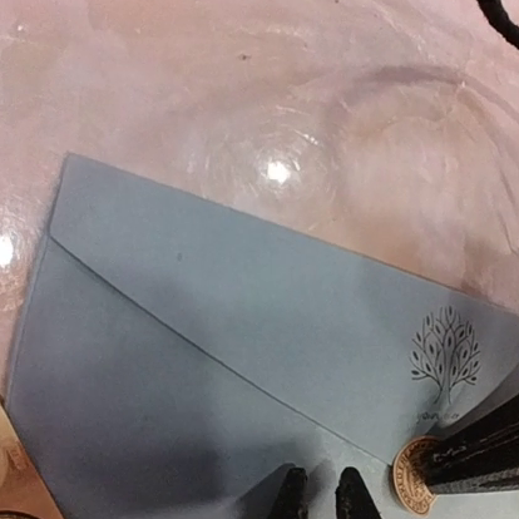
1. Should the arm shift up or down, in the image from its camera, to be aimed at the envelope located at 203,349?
Up.
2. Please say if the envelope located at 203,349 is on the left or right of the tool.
Left.
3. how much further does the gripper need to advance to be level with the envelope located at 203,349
About 0.011 m.
